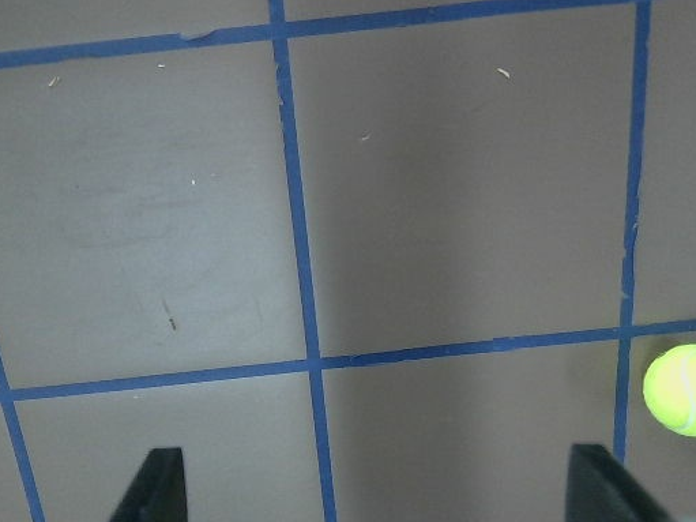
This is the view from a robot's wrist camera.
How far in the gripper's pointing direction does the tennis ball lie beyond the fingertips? 28.0 cm
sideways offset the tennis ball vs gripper 23.7 cm to the right
